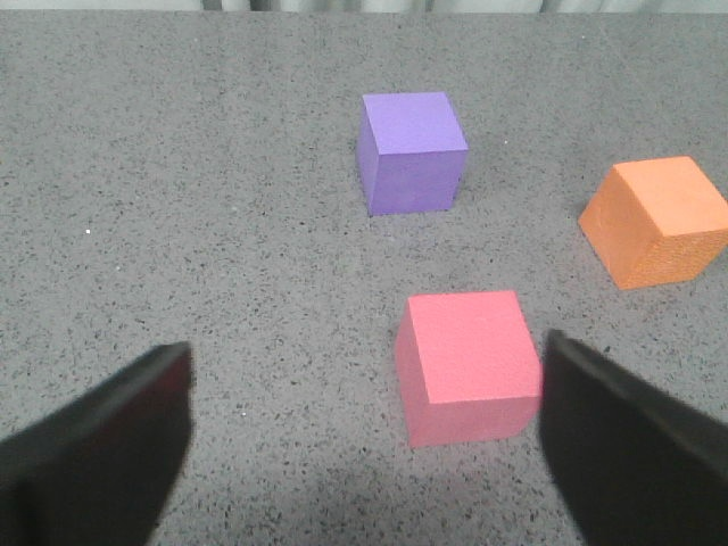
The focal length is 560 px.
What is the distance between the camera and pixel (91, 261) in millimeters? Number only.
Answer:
358
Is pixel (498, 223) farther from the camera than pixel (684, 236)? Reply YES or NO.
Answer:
YES.
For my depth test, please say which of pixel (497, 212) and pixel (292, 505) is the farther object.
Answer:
pixel (497, 212)
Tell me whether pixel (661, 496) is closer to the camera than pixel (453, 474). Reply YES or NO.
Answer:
YES.
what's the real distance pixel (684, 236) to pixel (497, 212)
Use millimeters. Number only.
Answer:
123
